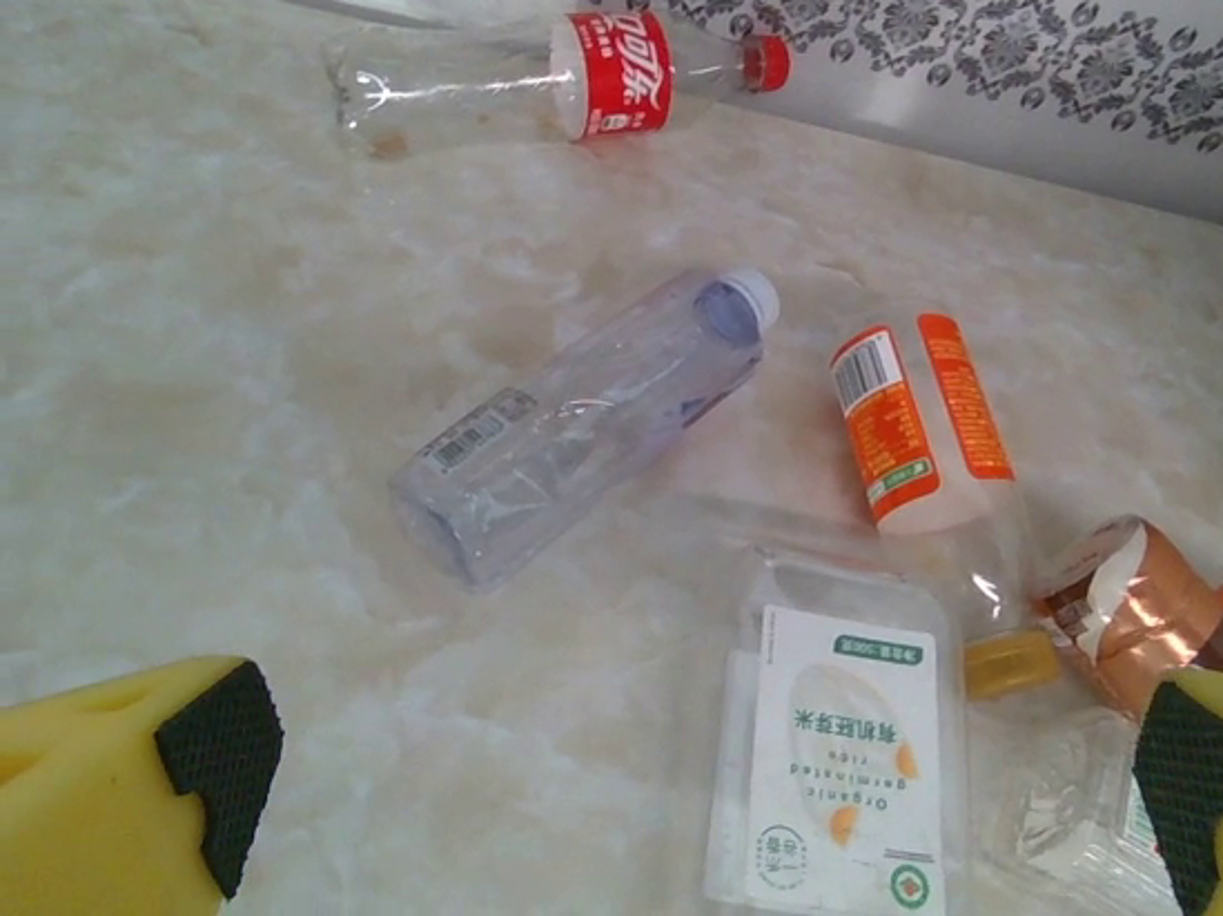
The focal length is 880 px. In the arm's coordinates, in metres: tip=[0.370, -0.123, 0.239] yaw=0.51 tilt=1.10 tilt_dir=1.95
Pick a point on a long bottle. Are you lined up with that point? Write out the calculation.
Long bottle: pixel (517, 471)
Where the gripper would land if it went straight down: (520, 914)
Offset right in the image ≈ -0.021 m
Offset up in the image ≈ 0.126 m
Image right, in the arm's axes = (cos(yaw), sin(yaw)) = (cos(0.51), sin(0.51)) = (0.873, 0.488)
Image up, in the arm's axes = (-sin(yaw), cos(yaw)) = (-0.488, 0.873)
Move = offset right × image right + offset up × image up = -0.021 × (0.873, 0.488) + 0.126 × (-0.488, 0.873) = (-0.080, 0.100) m
New position = tip + move = (0.370, -0.123) + (-0.080, 0.100) = (0.290, -0.023) m
Distance to move = √((-0.080)² + 0.100²) = 0.128 m
Lined up (within 0.02 m)? 0.128 ≥ 0.02, so no
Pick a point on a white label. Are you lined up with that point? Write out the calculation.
White label: pixel (843, 798)
Where the gripper would land if it went straight down: (520, 914)
Offset right in the image ≈ 0.089 m
Offset up in the image ≈ 0.027 m
Image right, in the arm's axes = (cos(yaw), sin(yaw)) = (cos(0.51), sin(0.51)) = (0.873, 0.488)
Image up, in the arm's axes = (-sin(yaw), cos(yaw)) = (-0.488, 0.873)
Move = offset right × image right + offset up × image up = 0.089 × (0.873, 0.488) + 0.027 × (-0.488, 0.873) = (0.065, 0.067) m
New position = tip + move = (0.370, -0.123) + (0.065, 0.067) = (0.435, -0.056) m
Distance to move = √(0.065² + 0.067²) = 0.093 m
Lined up (within 0.02 m)? 0.093 ≥ 0.02, so no
